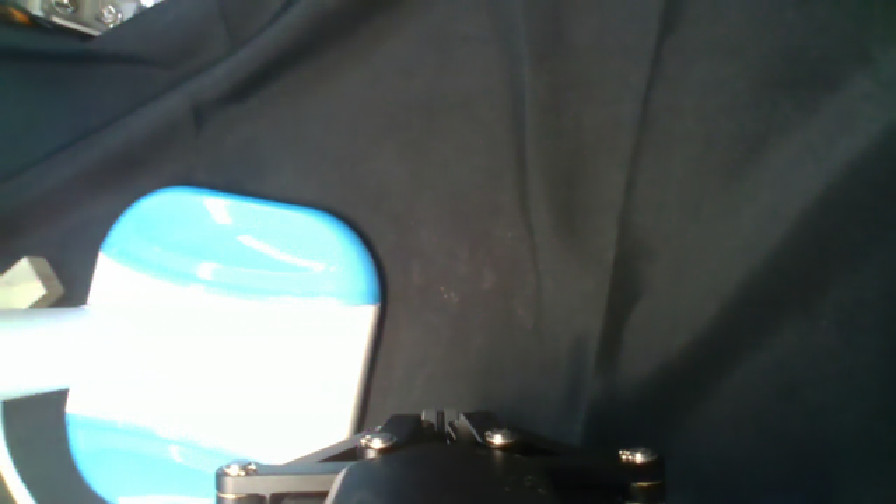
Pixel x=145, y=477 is 2cm above the table.
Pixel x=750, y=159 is 0cm above the table.
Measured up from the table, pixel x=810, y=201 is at 0cm.
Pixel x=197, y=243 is 2cm above the table.
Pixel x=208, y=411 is 2cm above the table.
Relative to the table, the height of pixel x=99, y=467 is 2cm.
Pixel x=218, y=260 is 2cm above the table.
